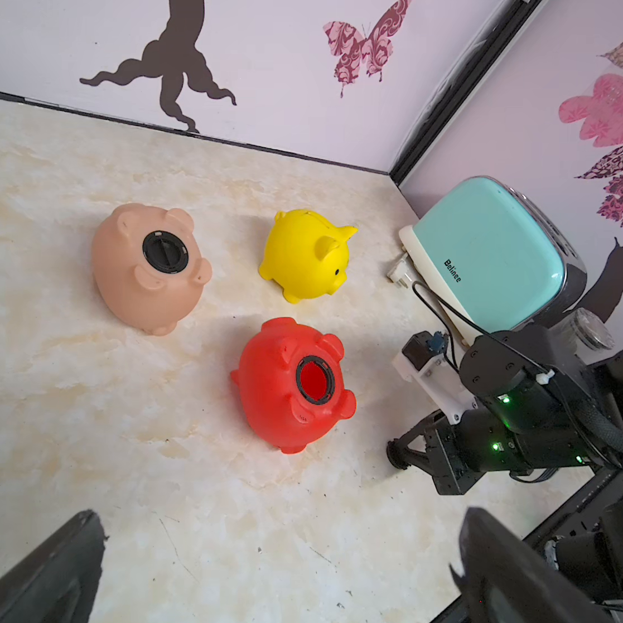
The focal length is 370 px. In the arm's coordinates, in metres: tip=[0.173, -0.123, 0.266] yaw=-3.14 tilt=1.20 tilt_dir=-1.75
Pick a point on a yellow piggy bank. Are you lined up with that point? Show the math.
Yellow piggy bank: at (304, 261)
Going straight down, the gripper lands at: (136, 609)
Gap right in the picture ~ 0.120 m
Gap up in the picture ~ 0.333 m
Picture right, in the arm's axes = (cos(yaw), sin(yaw)) = (cos(-3.14), sin(-3.14)) = (-1.000, -0.002)
Picture up, in the arm's axes = (-sin(yaw), cos(yaw)) = (0.002, -1.000)
Move = gap right * picture right + gap up * picture up = 0.120 * (-1.000, -0.002) + 0.333 * (0.002, -1.000) = (-0.119, -0.333) m
Target = tip + move = (0.173, -0.123) + (-0.119, -0.333) = (0.054, -0.456) m
Distance to move = sqrt((-0.119)**2 + (-0.333)**2) = 0.354 m
Lined up (within 0.02 m)? 0.354 >= 0.02, so no
